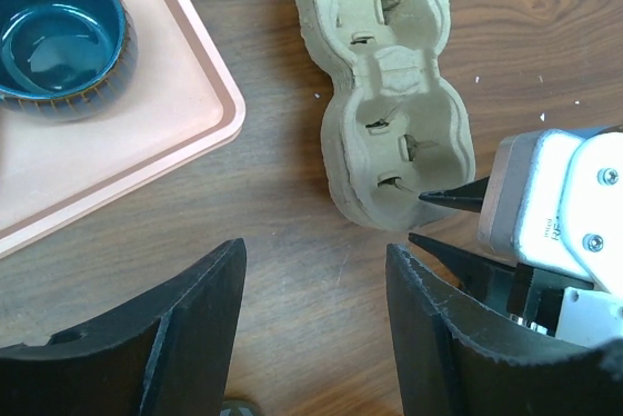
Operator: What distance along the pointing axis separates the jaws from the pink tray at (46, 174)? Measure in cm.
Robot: 9.7 cm.
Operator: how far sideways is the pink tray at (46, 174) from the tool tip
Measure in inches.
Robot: 6.7 in left.
